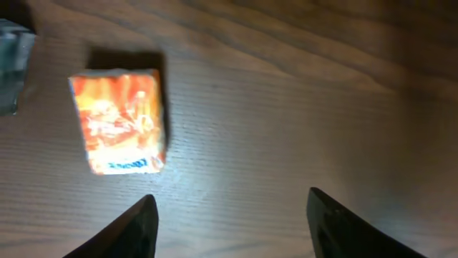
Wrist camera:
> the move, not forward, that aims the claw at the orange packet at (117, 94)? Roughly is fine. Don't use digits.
three inches left and one inch up
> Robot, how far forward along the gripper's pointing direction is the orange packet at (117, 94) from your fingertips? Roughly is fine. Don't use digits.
three inches
